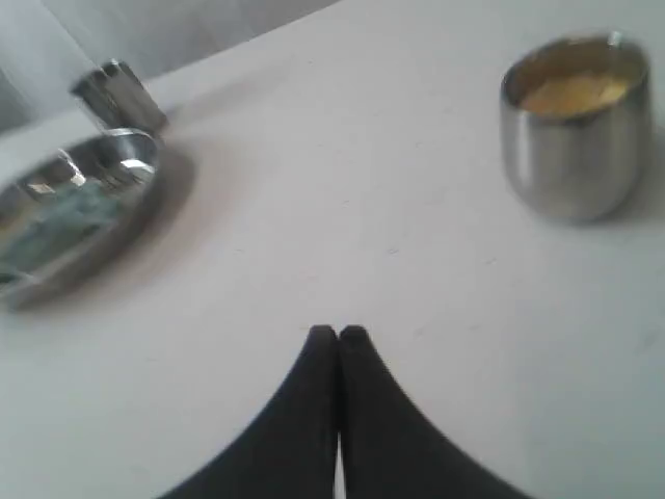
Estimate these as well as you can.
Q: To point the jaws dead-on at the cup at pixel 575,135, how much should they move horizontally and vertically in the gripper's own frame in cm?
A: Right: 11.2 centimetres; up: 2.7 centimetres.
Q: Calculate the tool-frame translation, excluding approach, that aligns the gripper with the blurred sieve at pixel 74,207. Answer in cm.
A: Left: 24.3 centimetres; down: 8.1 centimetres.
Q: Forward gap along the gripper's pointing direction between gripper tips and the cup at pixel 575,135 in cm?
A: 13.9 centimetres.
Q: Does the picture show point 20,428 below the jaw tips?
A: Yes.
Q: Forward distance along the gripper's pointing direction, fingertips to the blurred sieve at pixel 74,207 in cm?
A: 35.9 centimetres.
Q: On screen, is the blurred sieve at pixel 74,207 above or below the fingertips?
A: Above.
